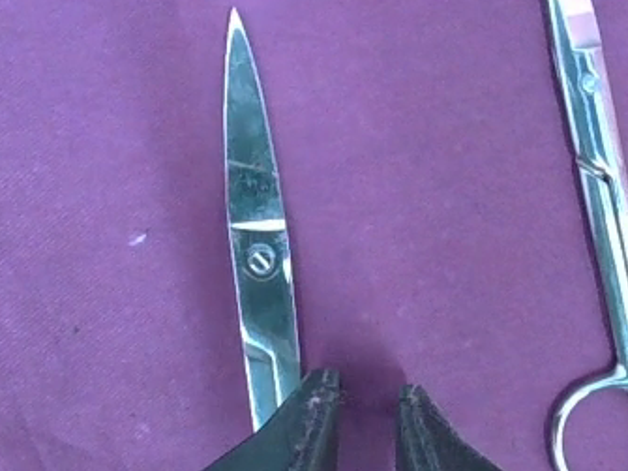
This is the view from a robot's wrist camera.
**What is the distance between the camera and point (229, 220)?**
about 0.144m

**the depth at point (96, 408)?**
about 0.143m

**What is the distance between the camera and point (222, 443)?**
about 0.145m

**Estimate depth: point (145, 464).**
about 0.144m

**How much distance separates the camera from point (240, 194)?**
about 0.144m

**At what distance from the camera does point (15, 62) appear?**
about 0.141m

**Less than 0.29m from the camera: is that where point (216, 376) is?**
yes

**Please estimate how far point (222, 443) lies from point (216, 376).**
about 0.014m

